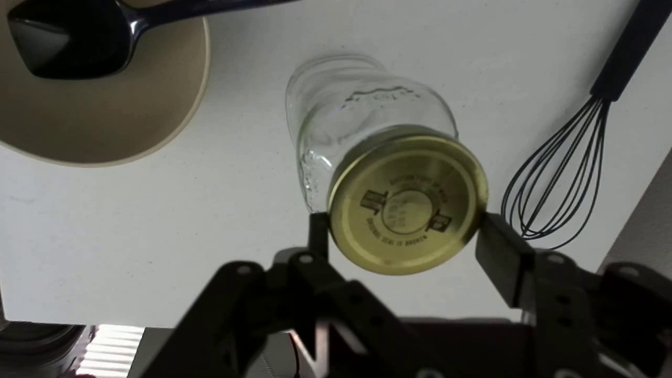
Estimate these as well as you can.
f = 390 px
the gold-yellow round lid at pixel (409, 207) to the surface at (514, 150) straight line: 23.3cm.
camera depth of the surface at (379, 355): 7.4cm.
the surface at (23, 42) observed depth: 23.4cm.
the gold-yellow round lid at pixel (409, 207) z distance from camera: 16.0cm.
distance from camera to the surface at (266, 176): 32.5cm.
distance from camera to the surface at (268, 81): 29.1cm.
